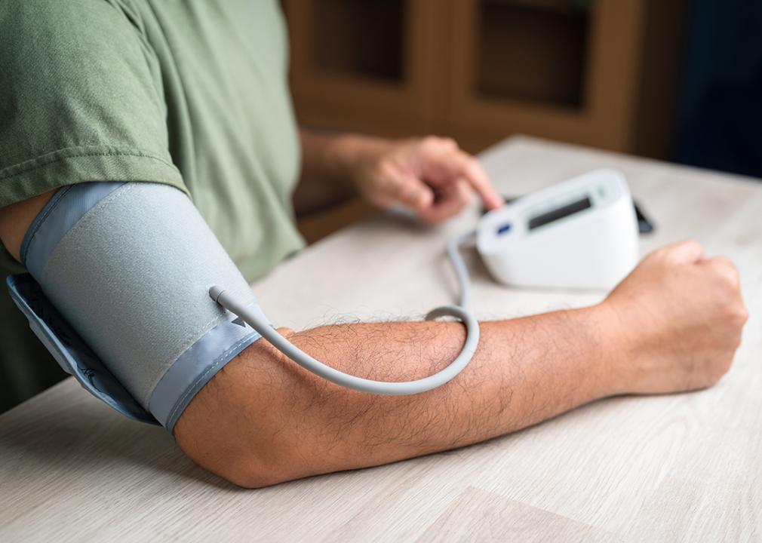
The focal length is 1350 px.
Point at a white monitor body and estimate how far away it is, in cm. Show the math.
Location: (563, 235)
Edge pixels: (479, 252), (636, 220)
Size in the image = √((636 - 479)² + (252 - 220)²) = 160 px
Real size ≈ 12.5 cm
Depth = focal length · real size / size in the image = 1350 · 12.5 / 160 = 105.5 cm
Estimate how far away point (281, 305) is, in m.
1.029
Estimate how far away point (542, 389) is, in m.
0.875
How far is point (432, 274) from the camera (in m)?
1.087
